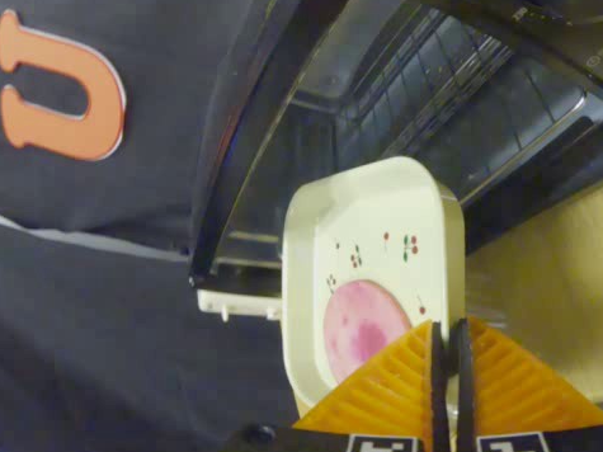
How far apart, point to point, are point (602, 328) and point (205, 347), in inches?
40.3 in.
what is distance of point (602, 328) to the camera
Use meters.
0.187 m.
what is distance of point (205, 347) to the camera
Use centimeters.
105.8 cm.
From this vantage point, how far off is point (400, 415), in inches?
3.6 in.
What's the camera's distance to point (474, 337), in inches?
4.9 in.
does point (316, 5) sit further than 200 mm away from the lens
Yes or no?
No.
